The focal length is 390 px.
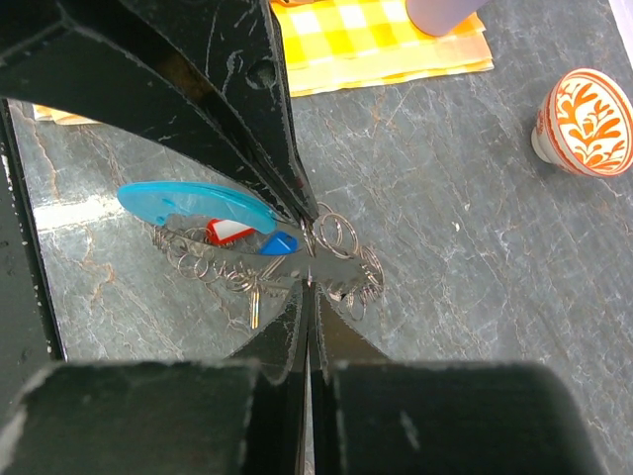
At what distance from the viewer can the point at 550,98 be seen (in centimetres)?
37.8

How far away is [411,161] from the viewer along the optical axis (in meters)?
0.378

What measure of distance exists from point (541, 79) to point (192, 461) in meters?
0.546

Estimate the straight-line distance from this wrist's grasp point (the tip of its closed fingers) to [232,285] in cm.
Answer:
17.1

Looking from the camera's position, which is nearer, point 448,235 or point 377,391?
point 377,391

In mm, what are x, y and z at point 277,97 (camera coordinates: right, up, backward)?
(-10, 37, -101)

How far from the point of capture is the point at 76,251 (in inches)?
10.96

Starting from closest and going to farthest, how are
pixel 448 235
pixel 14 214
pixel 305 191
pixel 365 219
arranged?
1. pixel 305 191
2. pixel 14 214
3. pixel 365 219
4. pixel 448 235

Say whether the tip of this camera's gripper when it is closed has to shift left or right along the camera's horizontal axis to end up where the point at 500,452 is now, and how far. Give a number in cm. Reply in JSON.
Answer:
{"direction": "right", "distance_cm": 1.6}

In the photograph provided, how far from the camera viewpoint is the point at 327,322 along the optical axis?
104 millimetres

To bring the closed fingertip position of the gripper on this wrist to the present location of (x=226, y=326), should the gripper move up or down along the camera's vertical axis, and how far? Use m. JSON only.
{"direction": "down", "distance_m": 0.048}

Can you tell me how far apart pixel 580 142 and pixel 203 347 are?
0.450 metres

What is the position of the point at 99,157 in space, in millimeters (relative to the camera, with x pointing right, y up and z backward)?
(-164, 61, -292)

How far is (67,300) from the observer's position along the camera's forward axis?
0.272 metres

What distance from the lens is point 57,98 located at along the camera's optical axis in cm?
7.1

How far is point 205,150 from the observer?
108 millimetres

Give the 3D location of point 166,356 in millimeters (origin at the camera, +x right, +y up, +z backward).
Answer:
(-110, -88, -286)

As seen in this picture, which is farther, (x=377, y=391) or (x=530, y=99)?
(x=530, y=99)

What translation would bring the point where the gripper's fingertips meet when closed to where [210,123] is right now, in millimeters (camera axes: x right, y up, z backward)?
(-25, 51, 49)

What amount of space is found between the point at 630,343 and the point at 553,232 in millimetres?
157

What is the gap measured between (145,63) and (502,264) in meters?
0.395

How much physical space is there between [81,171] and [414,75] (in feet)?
1.046

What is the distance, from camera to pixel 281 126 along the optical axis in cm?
11.1

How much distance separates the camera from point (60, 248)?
276 mm

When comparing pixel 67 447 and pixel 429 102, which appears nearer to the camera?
pixel 67 447

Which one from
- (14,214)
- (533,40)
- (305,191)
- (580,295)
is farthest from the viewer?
(533,40)

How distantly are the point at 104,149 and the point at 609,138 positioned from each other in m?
0.500
